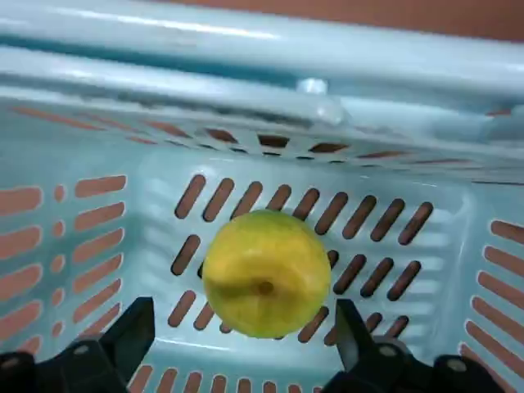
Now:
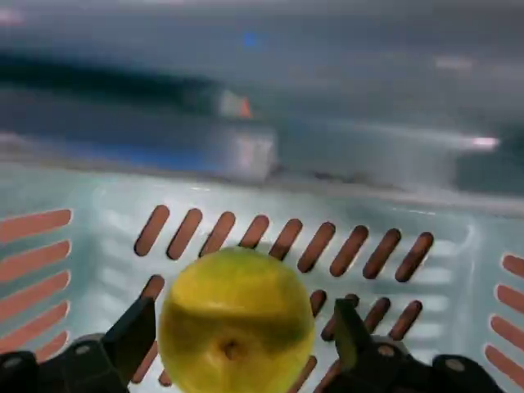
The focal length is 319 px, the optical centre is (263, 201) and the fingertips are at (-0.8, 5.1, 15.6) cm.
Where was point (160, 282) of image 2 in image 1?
[197, 241]
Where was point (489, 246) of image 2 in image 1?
[479, 214]
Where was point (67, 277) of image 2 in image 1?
[122, 234]
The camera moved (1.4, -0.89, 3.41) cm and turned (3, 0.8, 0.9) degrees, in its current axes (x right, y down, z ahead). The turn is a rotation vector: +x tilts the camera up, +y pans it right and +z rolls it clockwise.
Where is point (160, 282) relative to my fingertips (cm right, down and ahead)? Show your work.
Match in image 1: (197, 241)
Lens distortion: small
Without the rotation = (197, 241) rotated by (-3, -0.8, -0.9) degrees = (193, 259)
Shift in x = 193 - 160 = 33 px
Pixels from centre = 193 - 263 = -70 px
Depth = (focal length * move right - pixels from centre * move ahead) / shift = (319 * 1.4 - (-70) * 3.41) / 33 = (446.6 - (-238.7)) / 33 = 685.3 / 33 = 20.8 cm
Right of the camera = (x - centre x) * depth / focal length = (160 - 263) * 20.8 / 319 = -6.7 cm
Down from the camera = (y - centre y) * depth / focal length = (282 - 201) * 20.8 / 319 = 5.3 cm
From the fingertips = (right, down, depth) - fingertips = (-6.7, 5.3, 20.8) - (-0.8, 5.1, 15.6) = (-5.9, 0.2, 5.2) cm
Between the fingers? no
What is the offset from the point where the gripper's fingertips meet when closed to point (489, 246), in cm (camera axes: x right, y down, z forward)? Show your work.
Match in image 1: (479, 214)
Lens distortion: small
Without the rotation = (479, 214) rotated by (-3, -0.8, -0.9) degrees = (474, 227)
Shift in y = 227 - 246 = -19 px
Pixels from centre = 227 - 201 = 26 px
Depth = (focal length * move down - pixels from centre * move ahead) / shift = (319 * (-0.89) - 26 * 3.41) / (-19) = (-283.91 - 88.66) / (-19) = -372.57 / (-19) = 19.6 cm
Right of the camera ≈ 14.1 cm
Down from the camera ≈ 2.8 cm
From the fingertips = (right, down, depth) - fingertips = (14.1, 2.8, 19.6) - (-0.8, 5.1, 15.6) = (14.9, -2.3, 4.0) cm
Between the fingers? no
